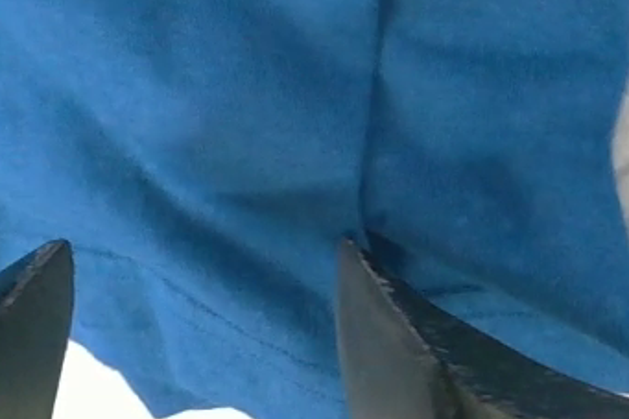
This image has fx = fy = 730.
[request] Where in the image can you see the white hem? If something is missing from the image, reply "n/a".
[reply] n/a
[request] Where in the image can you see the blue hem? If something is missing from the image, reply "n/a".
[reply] (249,346)
